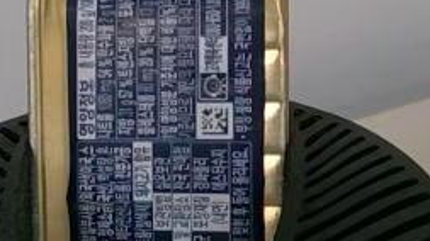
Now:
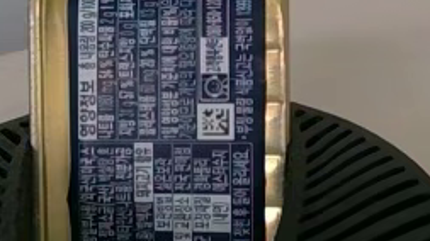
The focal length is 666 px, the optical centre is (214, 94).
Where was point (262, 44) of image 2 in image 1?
moved
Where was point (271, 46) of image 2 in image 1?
moved
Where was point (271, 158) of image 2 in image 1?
moved
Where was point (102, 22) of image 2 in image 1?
moved
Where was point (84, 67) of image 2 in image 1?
moved
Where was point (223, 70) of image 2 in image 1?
moved
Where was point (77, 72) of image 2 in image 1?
moved
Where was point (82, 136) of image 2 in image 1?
moved
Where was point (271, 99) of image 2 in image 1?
moved
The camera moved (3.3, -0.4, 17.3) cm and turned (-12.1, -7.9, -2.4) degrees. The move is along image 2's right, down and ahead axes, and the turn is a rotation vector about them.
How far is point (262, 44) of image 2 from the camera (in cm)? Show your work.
In image 1: it moved, so can't triangulate
Depth ≈ 11.3 cm
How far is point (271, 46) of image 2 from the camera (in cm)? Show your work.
In image 1: it moved, so can't triangulate
Depth ≈ 11.3 cm
